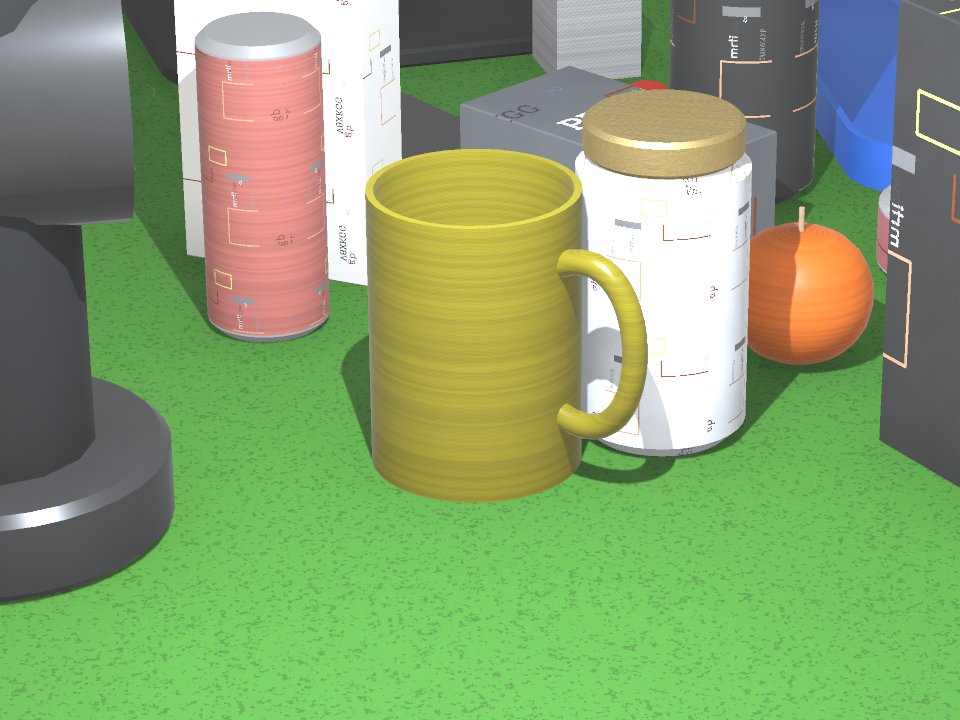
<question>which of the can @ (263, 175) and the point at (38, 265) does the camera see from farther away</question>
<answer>The can @ (263, 175)</answer>
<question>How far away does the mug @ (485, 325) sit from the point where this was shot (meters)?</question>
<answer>About 1.22m</answer>
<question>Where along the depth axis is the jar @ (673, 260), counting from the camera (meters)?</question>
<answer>About 1.25m</answer>
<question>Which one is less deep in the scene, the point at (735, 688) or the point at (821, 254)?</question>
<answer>The point at (735, 688)</answer>
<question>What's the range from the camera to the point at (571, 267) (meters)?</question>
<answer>About 1.22m</answer>
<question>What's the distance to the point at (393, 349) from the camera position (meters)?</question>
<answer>About 1.24m</answer>
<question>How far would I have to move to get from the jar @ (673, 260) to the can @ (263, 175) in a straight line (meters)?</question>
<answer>About 0.20m</answer>
